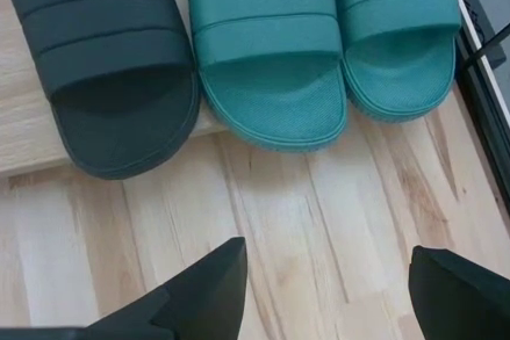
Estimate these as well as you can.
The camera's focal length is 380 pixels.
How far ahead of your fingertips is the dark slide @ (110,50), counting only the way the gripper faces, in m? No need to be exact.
0.14 meters.
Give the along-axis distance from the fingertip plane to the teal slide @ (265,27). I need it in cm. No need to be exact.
16 centimeters.
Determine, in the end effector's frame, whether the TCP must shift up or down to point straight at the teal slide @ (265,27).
Up.
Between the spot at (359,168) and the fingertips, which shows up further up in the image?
The spot at (359,168).
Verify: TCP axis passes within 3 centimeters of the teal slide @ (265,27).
No.
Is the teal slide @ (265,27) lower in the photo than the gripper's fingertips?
No.
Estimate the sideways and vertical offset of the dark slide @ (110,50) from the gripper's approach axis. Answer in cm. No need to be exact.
Left 12 centimeters; up 5 centimeters.
